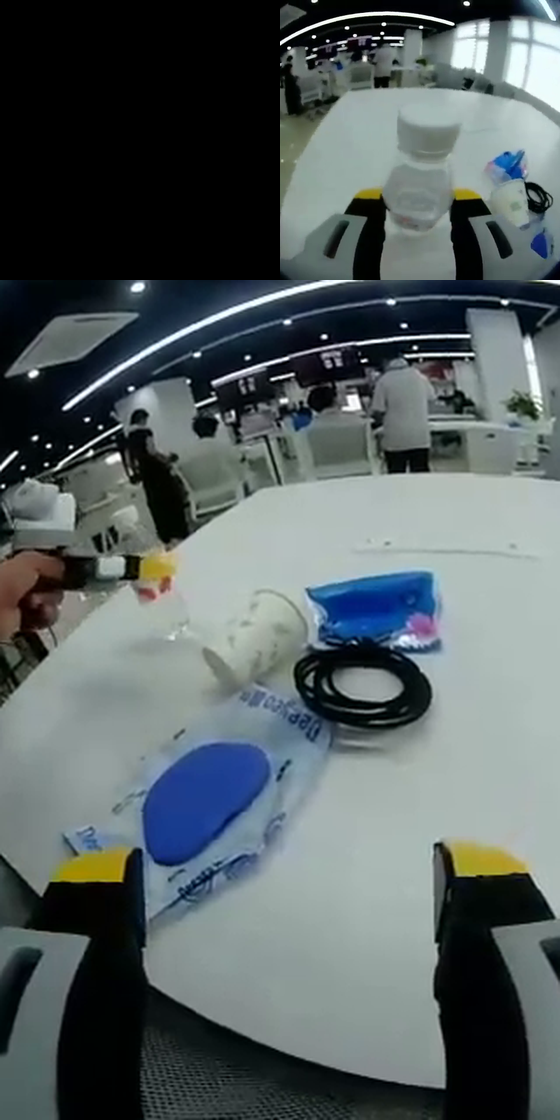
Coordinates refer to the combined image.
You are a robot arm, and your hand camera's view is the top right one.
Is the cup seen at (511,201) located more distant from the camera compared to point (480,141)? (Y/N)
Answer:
N
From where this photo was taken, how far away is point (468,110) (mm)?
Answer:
595 millimeters
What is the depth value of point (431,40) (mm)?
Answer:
4079 millimeters
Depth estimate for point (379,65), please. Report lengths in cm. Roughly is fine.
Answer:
202 centimeters
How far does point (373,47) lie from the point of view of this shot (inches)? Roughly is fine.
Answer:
81 inches
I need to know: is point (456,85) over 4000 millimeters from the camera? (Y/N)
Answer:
N
